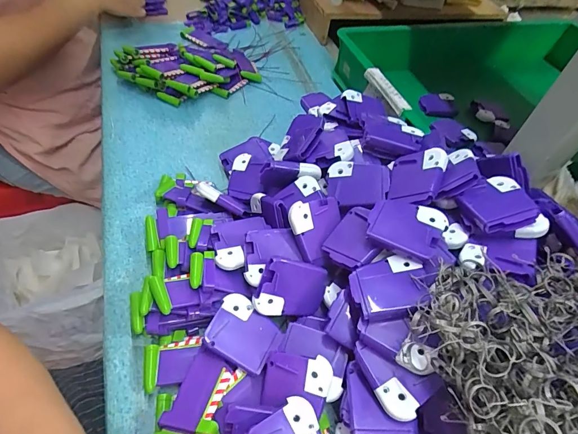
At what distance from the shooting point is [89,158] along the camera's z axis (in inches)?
27.19

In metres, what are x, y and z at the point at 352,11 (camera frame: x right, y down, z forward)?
(0.115, -0.373, 0.662)

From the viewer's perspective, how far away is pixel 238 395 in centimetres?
29.9

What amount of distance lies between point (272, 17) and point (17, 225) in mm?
709

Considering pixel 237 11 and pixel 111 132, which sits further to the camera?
pixel 237 11

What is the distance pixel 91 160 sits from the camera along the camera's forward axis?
693 millimetres

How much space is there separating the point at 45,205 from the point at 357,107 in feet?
2.31

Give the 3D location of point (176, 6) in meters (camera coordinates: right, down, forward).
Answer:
(-0.242, -0.451, 0.780)

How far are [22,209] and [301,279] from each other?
2.420 feet

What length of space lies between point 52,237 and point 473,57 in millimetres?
978

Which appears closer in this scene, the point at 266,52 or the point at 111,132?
the point at 111,132

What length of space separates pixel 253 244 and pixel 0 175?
68.5 centimetres

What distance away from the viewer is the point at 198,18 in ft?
2.27

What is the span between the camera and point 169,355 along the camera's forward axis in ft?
1.04

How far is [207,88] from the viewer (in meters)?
0.56

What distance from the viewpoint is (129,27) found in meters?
0.69

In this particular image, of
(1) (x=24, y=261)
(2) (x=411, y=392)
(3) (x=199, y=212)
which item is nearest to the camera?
(2) (x=411, y=392)

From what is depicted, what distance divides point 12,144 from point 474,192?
0.77 meters

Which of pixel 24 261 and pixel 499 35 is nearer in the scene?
pixel 499 35

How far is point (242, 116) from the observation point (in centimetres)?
54.9

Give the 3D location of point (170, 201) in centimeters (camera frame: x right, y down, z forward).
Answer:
(-13.4, -1.7, 41.1)

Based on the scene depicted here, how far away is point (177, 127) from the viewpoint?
53.1cm

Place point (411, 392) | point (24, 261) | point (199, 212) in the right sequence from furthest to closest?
point (24, 261)
point (199, 212)
point (411, 392)
